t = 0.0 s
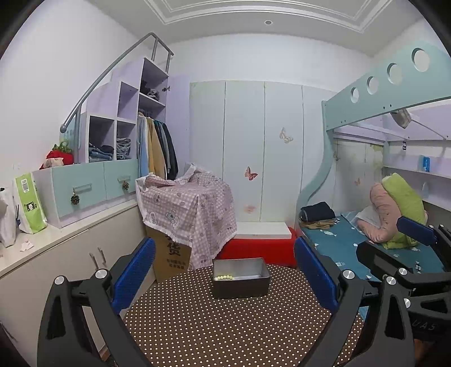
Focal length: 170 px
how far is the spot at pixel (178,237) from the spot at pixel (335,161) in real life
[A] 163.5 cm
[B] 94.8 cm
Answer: A
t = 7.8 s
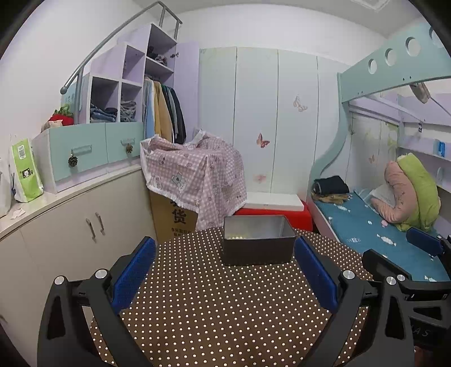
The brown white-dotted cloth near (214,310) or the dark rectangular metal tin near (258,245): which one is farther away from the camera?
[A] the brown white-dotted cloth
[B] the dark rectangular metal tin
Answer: B
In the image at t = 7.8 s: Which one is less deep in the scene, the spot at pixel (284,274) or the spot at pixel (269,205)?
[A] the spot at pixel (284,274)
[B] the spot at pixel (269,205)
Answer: A
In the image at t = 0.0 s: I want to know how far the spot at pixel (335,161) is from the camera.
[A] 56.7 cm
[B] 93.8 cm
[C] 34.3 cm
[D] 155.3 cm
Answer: D
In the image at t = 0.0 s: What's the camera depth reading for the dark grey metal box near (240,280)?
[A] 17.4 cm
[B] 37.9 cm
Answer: B
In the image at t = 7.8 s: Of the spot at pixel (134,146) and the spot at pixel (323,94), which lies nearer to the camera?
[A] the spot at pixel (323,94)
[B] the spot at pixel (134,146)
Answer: B
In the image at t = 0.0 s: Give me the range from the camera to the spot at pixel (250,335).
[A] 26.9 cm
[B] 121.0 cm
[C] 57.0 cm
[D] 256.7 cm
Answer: A
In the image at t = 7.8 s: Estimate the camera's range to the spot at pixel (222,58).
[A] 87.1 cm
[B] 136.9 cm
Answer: B
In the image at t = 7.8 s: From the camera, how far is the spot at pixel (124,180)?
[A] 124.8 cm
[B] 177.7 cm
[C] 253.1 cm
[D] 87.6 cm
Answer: D
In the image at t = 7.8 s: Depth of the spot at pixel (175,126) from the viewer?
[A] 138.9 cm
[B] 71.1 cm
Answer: A
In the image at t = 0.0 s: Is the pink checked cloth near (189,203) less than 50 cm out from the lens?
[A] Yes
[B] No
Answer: B
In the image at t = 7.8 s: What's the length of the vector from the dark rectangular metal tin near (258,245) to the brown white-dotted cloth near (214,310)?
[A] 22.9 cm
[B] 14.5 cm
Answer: B
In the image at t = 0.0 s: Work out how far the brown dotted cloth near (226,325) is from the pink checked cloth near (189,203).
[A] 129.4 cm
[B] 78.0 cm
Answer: B
